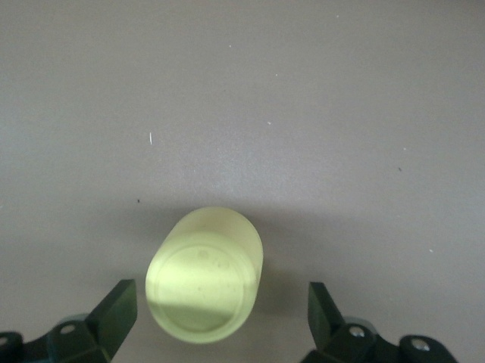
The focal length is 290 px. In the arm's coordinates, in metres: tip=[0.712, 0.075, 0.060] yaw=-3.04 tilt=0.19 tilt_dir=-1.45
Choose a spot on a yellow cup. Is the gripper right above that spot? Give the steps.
Yellow cup: at (204, 270)
Where the gripper would land: (225, 289)
Gap right in the picture ≈ -0.007 m
Gap up in the picture ≈ 0.018 m
Picture right, in the arm's axes = (cos(yaw), sin(yaw)) = (cos(-3.04), sin(-3.04)) = (-0.995, -0.101)
Picture up, in the arm's axes = (-sin(yaw), cos(yaw)) = (0.101, -0.995)
Move = gap right × picture right + gap up × picture up = -0.007 × (-0.995, -0.101) + 0.018 × (0.101, -0.995) = (0.009, -0.017) m
New position = tip + move = (0.712, 0.075) + (0.009, -0.017) = (0.721, 0.058) m
Distance to move = √(0.009² + (-0.017)²) = 0.019 m
Lined up (within 0.02 m)? 0.019 < 0.02, so yes
